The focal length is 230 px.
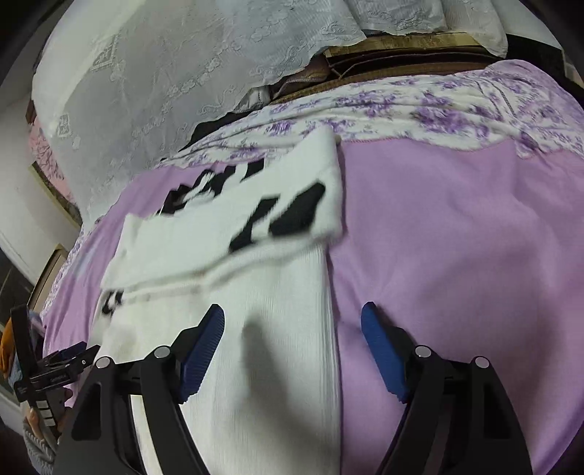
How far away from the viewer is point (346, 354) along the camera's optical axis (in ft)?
0.319

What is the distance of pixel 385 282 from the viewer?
0.113 metres

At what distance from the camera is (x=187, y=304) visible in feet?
0.523

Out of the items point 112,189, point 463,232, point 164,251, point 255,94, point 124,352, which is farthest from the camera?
point 112,189

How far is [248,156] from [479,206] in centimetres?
31.8

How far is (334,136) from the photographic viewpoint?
0.735 feet

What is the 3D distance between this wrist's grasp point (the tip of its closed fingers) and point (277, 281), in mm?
22

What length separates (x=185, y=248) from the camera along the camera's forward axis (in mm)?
199

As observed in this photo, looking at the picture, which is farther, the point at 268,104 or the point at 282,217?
the point at 268,104

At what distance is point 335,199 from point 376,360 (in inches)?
4.59

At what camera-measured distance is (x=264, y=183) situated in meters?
0.224

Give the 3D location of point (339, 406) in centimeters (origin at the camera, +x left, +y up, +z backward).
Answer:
(-2.1, -7.1, -8.1)

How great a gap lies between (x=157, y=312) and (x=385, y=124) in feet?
1.047

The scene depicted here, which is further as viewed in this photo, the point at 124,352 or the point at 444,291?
the point at 124,352

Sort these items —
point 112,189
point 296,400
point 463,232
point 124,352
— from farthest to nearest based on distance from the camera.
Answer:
point 112,189 → point 124,352 → point 463,232 → point 296,400

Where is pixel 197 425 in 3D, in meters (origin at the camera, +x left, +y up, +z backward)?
(0.056, -0.103, -0.092)

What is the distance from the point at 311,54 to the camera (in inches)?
15.07

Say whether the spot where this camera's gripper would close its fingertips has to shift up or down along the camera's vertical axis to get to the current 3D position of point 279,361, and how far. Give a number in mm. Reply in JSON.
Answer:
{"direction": "down", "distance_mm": 20}

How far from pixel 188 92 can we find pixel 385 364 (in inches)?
30.14

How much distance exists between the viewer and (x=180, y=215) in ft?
0.887

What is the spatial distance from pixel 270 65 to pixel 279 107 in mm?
198

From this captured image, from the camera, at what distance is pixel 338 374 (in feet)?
0.301

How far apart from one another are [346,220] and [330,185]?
0.036m

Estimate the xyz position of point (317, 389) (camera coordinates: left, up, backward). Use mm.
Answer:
(-11, -63, -86)

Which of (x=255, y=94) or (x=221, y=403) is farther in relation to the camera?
(x=255, y=94)

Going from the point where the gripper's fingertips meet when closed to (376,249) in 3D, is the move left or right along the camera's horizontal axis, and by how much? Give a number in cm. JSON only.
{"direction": "right", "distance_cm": 4.9}

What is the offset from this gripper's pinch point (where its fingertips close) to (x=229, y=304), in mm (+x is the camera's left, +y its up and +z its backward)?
(44, -1, -14)
